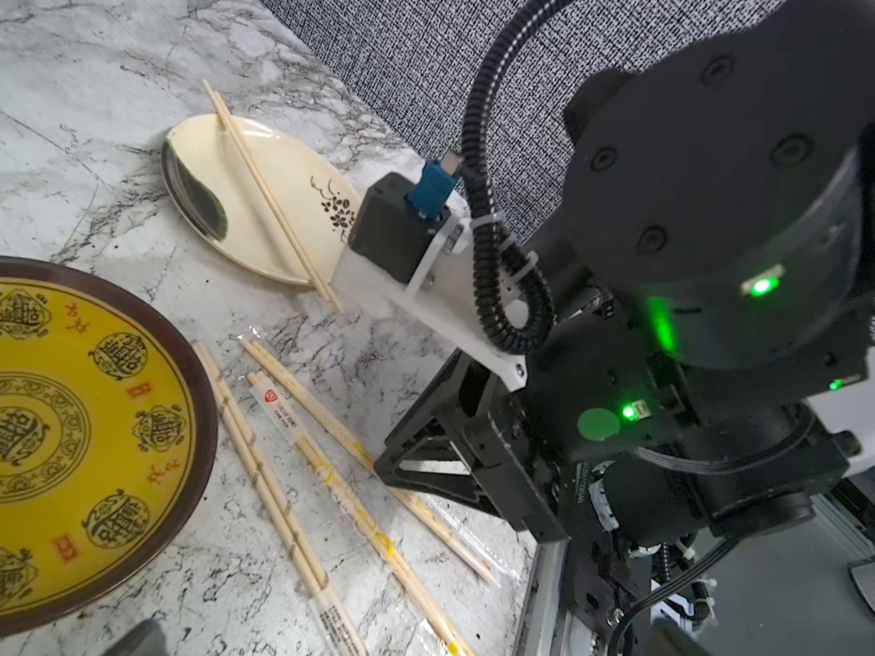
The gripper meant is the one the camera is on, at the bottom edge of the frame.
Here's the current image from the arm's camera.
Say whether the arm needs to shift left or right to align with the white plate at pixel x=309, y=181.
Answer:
left
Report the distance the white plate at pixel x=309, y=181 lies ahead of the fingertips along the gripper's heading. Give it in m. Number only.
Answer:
0.337
